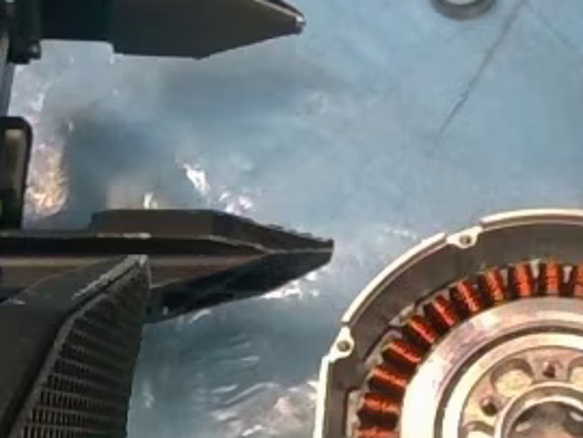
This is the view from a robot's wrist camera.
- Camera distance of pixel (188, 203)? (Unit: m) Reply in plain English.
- The distance from the camera to pixel (188, 203) is 0.244 metres.
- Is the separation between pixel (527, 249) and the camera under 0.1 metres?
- nope
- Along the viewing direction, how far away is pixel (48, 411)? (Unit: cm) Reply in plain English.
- Along the camera's viewing axis, pixel (48, 411) is 7.5 centimetres out.
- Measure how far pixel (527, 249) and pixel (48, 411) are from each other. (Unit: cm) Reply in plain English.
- The direct distance between pixel (527, 249) and pixel (48, 411) works out to 13.4 centimetres.
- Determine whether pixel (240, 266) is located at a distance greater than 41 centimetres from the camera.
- nope
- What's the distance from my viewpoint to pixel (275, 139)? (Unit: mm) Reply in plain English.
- From the lens, pixel (275, 139) is about 249 millimetres away.
